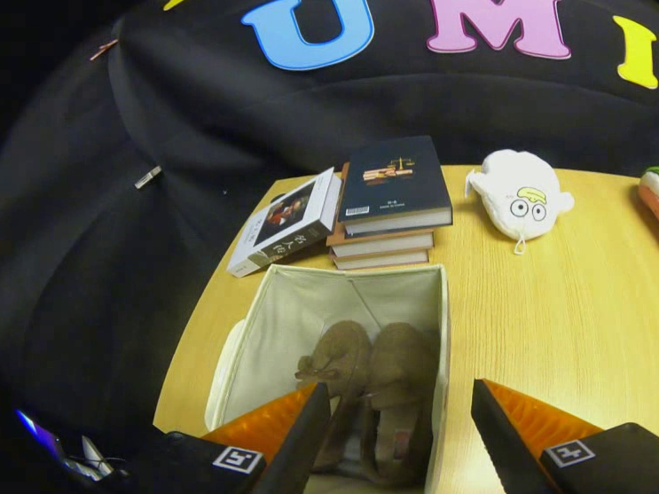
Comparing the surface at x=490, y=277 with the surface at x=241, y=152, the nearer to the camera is the surface at x=490, y=277.
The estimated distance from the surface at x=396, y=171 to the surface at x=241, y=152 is 564 mm.
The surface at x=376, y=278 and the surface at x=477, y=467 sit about 290 mm from each other.
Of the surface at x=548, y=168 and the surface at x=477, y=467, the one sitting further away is the surface at x=548, y=168.
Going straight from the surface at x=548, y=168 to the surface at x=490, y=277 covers 258 mm.
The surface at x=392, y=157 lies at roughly 520 mm from the camera.
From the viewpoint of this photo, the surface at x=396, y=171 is 475 mm away.
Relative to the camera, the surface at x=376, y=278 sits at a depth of 281 mm.
